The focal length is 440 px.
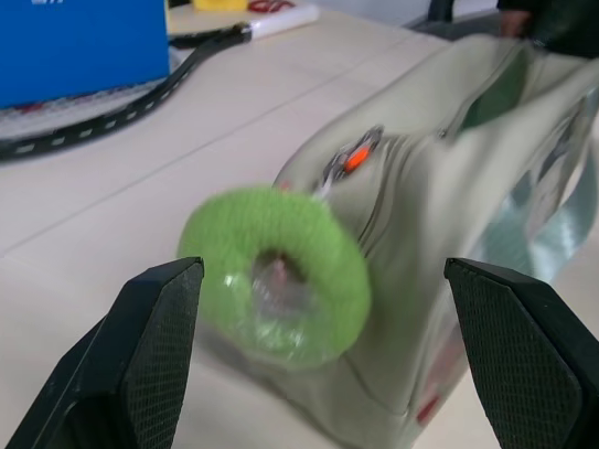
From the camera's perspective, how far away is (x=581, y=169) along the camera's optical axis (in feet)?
0.74

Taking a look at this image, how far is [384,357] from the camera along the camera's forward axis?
159 mm

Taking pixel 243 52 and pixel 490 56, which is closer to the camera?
pixel 490 56

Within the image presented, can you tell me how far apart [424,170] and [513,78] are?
0.375ft

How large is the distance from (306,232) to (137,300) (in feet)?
0.26

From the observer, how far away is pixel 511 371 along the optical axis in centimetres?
7.5

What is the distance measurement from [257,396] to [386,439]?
7.9 cm

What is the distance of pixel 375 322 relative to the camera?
0.518ft

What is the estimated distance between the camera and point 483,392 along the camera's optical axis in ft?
0.28

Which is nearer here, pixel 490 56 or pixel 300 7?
pixel 490 56

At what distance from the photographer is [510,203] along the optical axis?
6.17 inches

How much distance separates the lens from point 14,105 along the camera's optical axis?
17.49 inches

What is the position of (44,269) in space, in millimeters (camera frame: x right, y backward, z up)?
(-178, -297, -32)

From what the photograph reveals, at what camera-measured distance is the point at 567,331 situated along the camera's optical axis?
0.223 ft

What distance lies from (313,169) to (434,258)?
2.23 inches

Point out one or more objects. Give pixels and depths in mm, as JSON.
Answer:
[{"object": "keychain", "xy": [276, 280], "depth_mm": 152}]

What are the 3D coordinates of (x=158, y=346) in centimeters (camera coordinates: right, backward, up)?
(-2.3, -7.0, -2.0)

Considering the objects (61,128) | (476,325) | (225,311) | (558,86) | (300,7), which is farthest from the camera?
(300,7)
